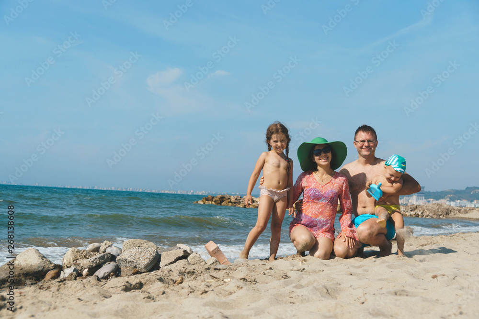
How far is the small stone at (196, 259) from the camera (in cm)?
417.2
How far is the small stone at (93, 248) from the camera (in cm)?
506.6
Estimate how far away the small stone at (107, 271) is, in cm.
386.3
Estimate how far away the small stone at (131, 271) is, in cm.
399.2
